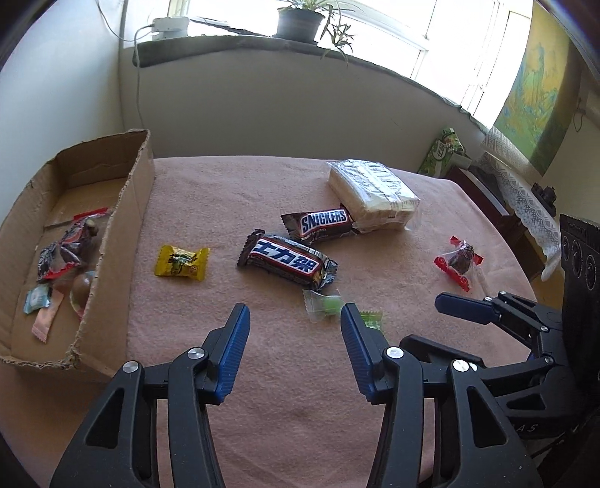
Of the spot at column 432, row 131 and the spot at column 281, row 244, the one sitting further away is the spot at column 432, row 131.
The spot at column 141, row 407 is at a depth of 48 millimetres.
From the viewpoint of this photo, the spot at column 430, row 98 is 640 millimetres away.
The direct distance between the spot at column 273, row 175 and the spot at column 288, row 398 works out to 250 millimetres.
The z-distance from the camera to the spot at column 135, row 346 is 124 millimetres.
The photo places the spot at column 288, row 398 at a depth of 129 millimetres.
